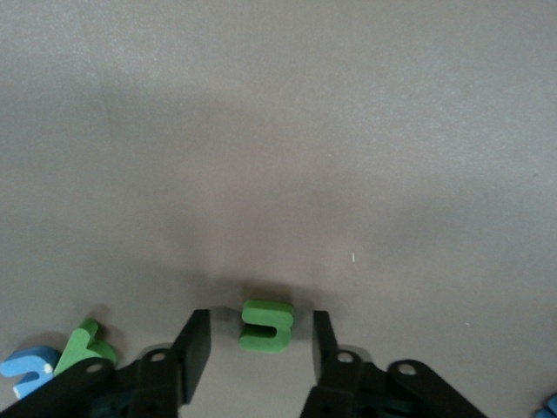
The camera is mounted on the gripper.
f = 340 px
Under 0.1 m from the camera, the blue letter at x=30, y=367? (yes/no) no
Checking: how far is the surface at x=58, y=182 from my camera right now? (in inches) 5.7 in
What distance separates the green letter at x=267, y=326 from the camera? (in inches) 6.4 in
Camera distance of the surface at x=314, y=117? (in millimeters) 139 mm
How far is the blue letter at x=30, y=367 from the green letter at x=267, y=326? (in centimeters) 11.5 cm
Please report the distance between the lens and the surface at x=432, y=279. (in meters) 0.158 m
